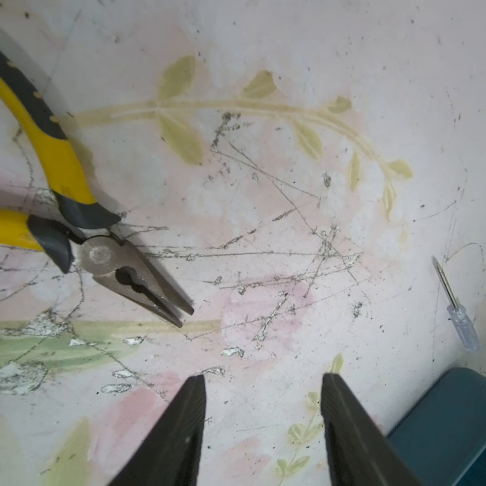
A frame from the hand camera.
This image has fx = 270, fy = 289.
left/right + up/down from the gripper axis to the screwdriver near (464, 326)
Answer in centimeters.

It's 22.5cm right and 13.3cm down.

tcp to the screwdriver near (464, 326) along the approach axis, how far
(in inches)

Still 6.6in.

